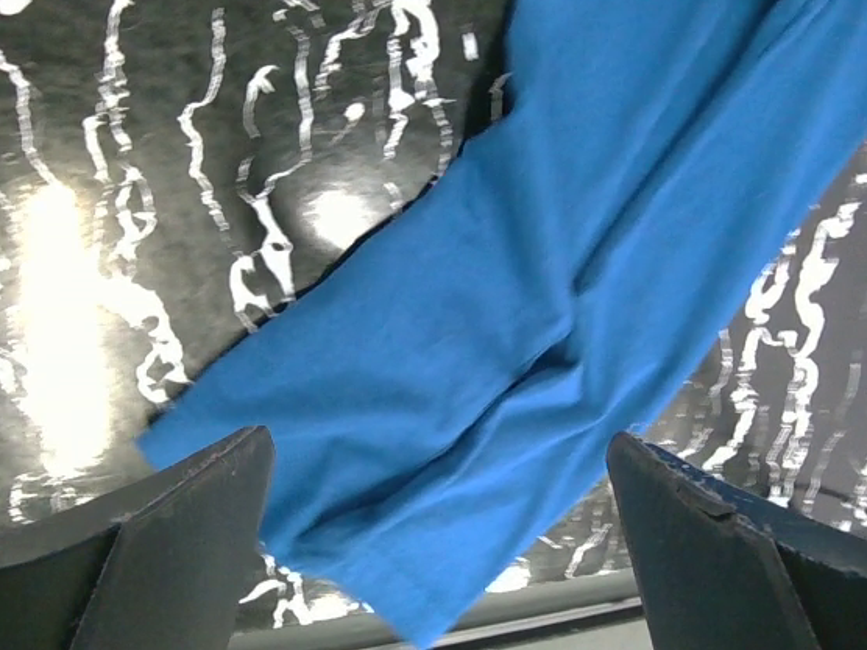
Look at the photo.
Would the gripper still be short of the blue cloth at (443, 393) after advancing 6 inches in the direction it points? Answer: no
